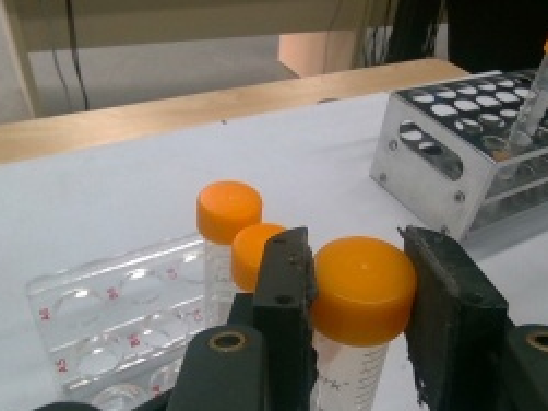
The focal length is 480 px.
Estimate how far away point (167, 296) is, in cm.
18.4
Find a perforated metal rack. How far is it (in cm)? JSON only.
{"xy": [463, 180], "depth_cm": 31.3}
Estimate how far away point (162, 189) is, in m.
0.350
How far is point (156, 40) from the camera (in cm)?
145.8
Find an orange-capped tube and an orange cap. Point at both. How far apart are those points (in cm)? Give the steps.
Orange-capped tube: at (370, 318), depth ~ 9.3 cm
Orange cap: at (228, 206), depth ~ 14.8 cm
Difference in the image plane ~ 4.6 cm
Depth difference = 14.8 - 9.3 = 5.5 cm
Straight-line distance = sqrt(difference in the image plane**2 + depth difference**2) = sqrt(4.6**2 + 5.5**2) = 7.2 cm
